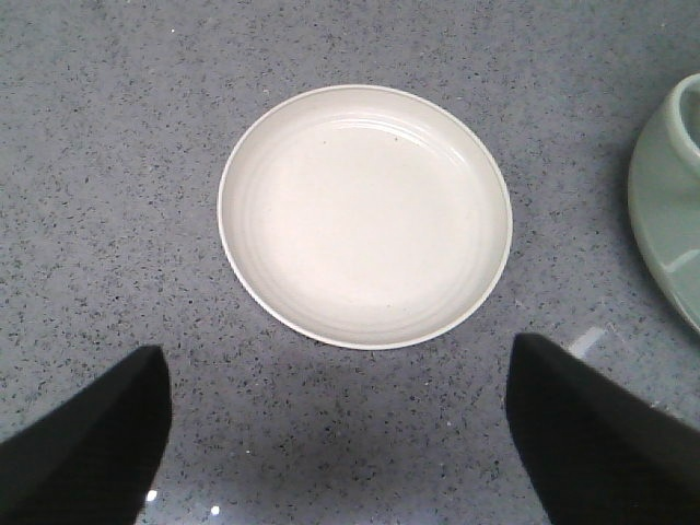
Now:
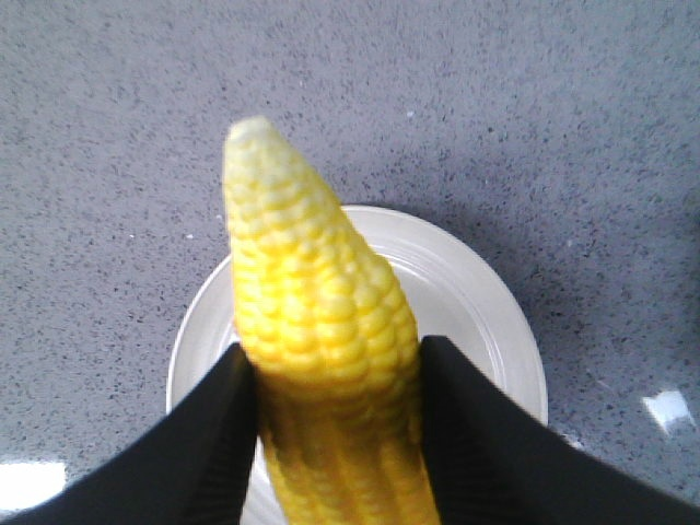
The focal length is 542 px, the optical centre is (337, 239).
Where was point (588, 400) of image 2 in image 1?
[534, 250]
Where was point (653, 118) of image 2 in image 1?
[581, 89]
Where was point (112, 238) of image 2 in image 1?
[168, 91]
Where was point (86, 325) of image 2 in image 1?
[133, 149]
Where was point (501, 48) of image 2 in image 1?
[487, 30]
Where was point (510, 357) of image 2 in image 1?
[487, 202]
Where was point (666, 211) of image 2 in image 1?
[588, 143]
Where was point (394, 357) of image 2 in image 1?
out of view
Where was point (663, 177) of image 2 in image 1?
[587, 123]
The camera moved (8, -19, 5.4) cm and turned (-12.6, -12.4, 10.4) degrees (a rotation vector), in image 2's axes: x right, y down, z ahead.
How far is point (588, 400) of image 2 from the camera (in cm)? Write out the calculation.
In image 1: (534, 250)
Lens distortion: small
With the camera's turn undone = (534, 250) rotated by (12.6, 12.4, -10.4) degrees = (676, 71)
Disparity in y = 71 − 400 = -329 px
Pixels from centre = 71 − 239 = -168 px
Depth = (focal length × move down − pixels from centre × move ahead) / disparity = (542 × (-19) − (-168) × 5.4) / (-329) = (-10298 − (-907.2)) / (-329) = -9390.8 / (-329) = 28.5 cm
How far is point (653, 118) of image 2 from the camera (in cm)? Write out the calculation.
In image 1: (581, 89)
Lens distortion: small
With the camera's turn undone = (581, 89) rotated by (12.6, 12.4, -10.4) degrees = (725, -150)
Disparity in y = -150 − 118 = -268 px
Pixels from centre = -150 − 239 = -389 px
Depth = (focal length × move down − pixels from centre × move ahead) / disparity = (542 × (-19) − (-389) × 5.4) / (-268) = (-10298 − (-2100.6)) / (-268) = -8197.4 / (-268) = 30.6 cm
